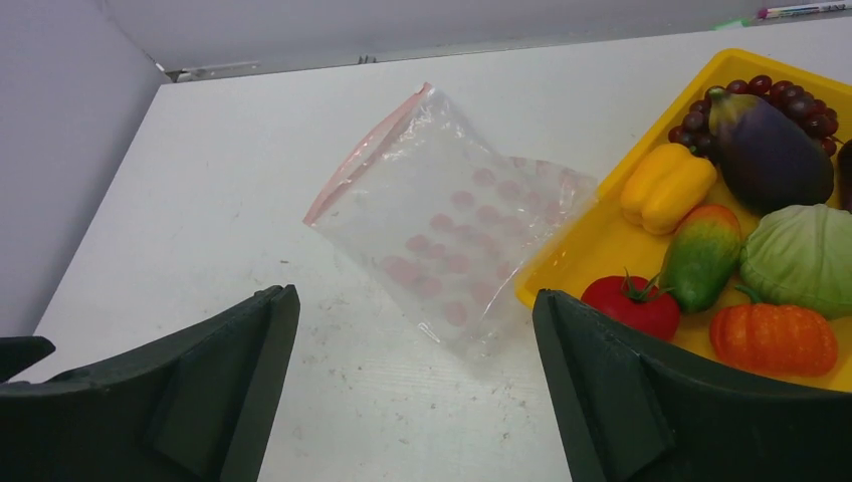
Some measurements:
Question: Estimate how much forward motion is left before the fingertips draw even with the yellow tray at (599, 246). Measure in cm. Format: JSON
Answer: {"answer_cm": 21.8}

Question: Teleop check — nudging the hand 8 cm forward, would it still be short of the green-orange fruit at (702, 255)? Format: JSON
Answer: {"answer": true}

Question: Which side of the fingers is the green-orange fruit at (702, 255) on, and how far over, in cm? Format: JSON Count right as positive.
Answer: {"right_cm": 25.4}

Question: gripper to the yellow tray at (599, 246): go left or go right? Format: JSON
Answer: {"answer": "right"}

